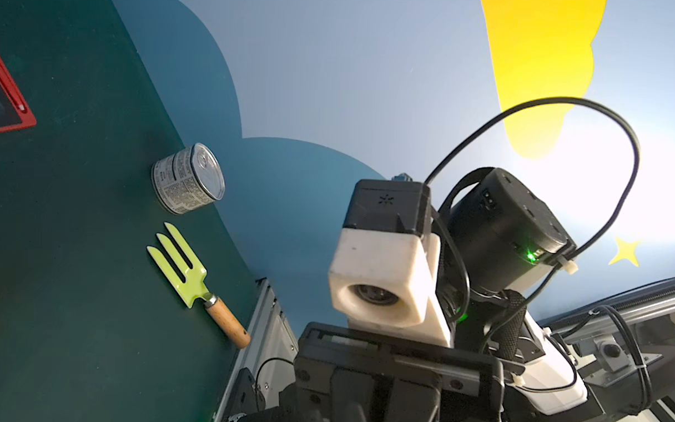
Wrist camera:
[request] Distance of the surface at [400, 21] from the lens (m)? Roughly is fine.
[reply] 0.54m, roughly.
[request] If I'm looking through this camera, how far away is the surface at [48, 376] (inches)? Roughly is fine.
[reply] Close to 11in.
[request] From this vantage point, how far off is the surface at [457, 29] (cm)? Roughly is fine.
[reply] I'd estimate 53cm.
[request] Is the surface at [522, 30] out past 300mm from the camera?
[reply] yes
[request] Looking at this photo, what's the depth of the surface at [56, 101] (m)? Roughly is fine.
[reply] Approximately 0.35m.
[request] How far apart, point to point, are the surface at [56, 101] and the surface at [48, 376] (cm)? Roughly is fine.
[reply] Around 23cm, point to point.
